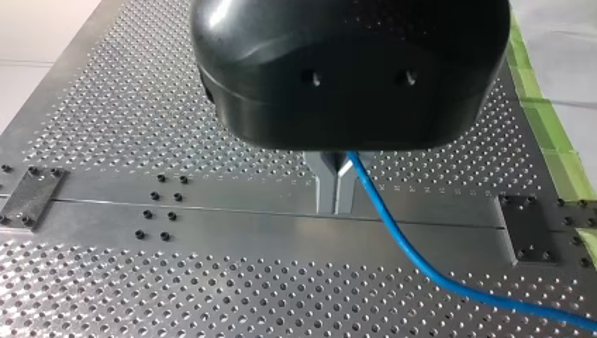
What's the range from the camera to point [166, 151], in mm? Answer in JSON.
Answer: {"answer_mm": 609}
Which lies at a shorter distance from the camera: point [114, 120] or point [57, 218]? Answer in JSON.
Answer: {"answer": "point [57, 218]"}
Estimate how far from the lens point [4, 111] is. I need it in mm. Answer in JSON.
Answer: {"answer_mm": 662}
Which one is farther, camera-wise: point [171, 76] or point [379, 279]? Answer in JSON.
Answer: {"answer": "point [171, 76]"}
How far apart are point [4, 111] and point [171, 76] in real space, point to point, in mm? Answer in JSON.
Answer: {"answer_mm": 256}
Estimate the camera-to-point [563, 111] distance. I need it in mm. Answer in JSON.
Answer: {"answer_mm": 684}
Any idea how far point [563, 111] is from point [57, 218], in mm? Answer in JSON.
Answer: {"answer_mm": 752}
